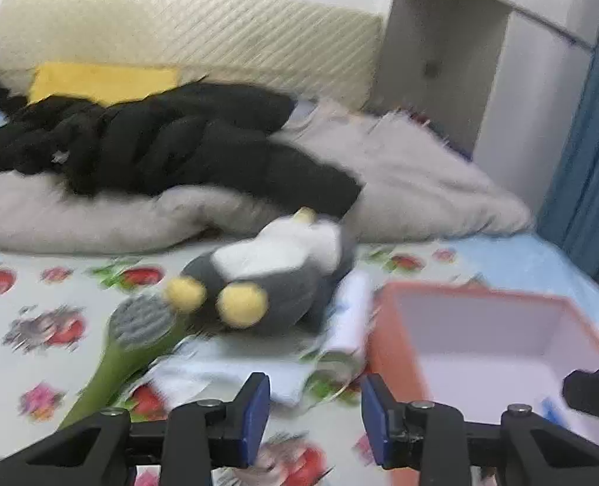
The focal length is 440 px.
distance camera to the open orange box near <485, 348>: 0.612 m
camera-nearest of the green brush near <130, 342> and the yellow pillow near <100, 81>: the green brush
the white roll near <347, 319> depth from viewpoint: 0.582 m
the grey duvet near <412, 189> depth value: 1.035 m
